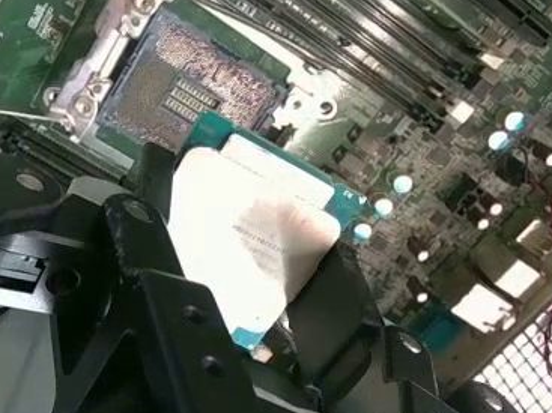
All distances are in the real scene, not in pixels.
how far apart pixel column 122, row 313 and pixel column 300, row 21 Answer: 17.5 centimeters
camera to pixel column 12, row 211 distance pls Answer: 9.1 centimeters
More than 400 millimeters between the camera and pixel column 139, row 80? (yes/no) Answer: No
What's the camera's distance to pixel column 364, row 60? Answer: 24.6 centimeters
